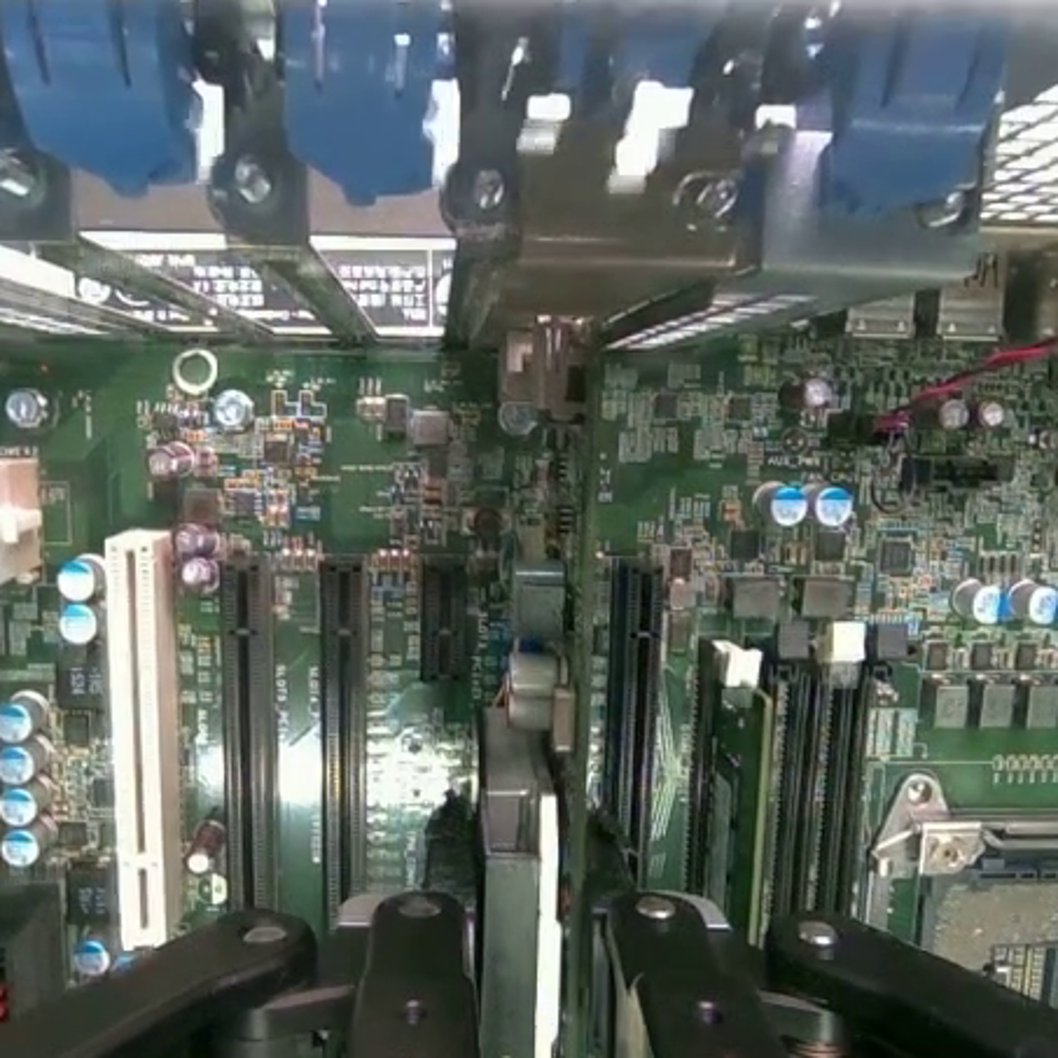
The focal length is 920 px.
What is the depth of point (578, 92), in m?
0.077
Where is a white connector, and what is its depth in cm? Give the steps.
Pixel: (138, 557)
Opposite edges: (112, 741), (177, 738)
Apparent span = √((177 − 112)² + (741 − 738)²) = 65 px
Physical span ≈ 1.3 cm
Distance from the camera = focal length × physical span / apparent span = 920 × 1.3 / 65 = 18.4 cm
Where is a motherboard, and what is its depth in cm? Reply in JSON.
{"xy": [891, 673], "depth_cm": 19.0}
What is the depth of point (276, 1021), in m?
0.091
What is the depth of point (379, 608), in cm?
19.6
